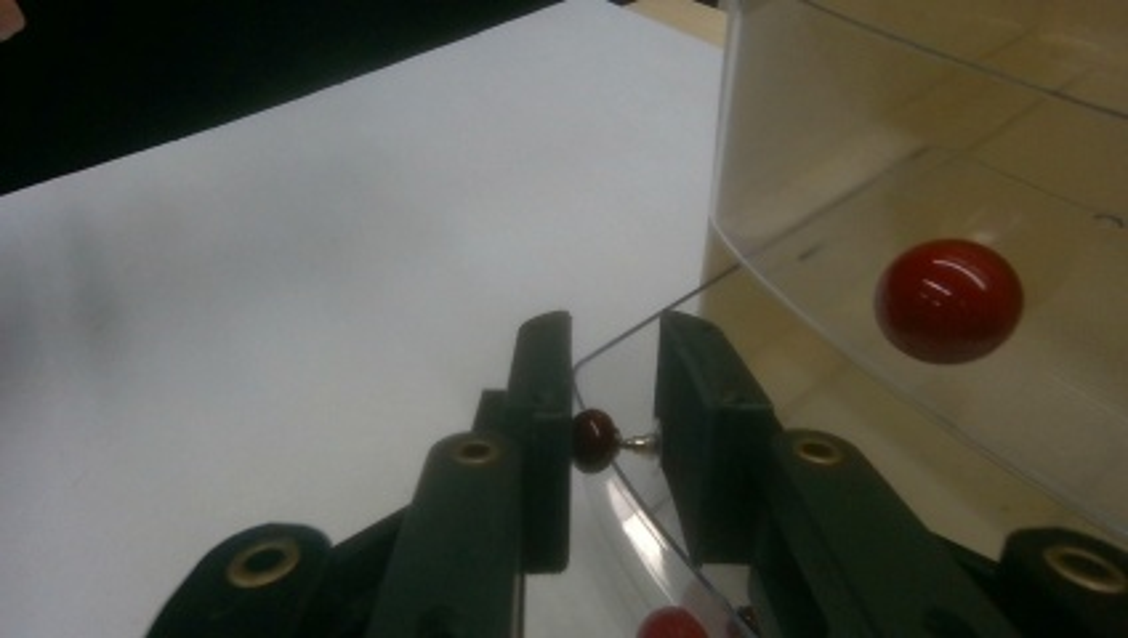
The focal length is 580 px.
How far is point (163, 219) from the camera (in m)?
0.351
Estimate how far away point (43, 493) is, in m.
0.231
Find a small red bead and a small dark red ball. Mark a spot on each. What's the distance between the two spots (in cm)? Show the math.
Small red bead: pixel (594, 426), depth: about 9.7 cm
Small dark red ball: pixel (951, 288), depth: about 7.6 cm
Gap in the image plane: about 5.1 cm
Depth gap = 9.7 - 7.6 = 2.1 cm
Total distance = sqrt(gap in the image plane^2 + depth gap^2) = sqrt(5.1^2 + 2.1^2) = 5.5 cm
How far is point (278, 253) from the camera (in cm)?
32.1
